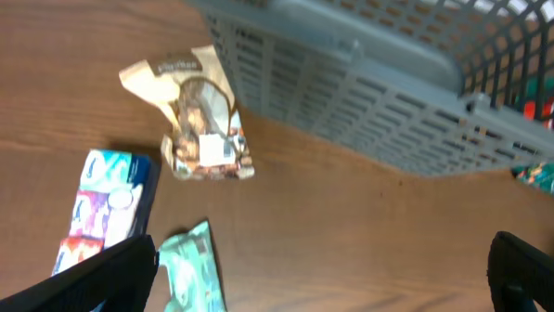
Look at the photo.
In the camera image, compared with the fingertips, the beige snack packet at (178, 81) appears higher.
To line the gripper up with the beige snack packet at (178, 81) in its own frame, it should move 169 millimetres to the left and 33 millimetres down.
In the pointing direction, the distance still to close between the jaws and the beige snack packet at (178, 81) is 345 millimetres.
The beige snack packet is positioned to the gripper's left.
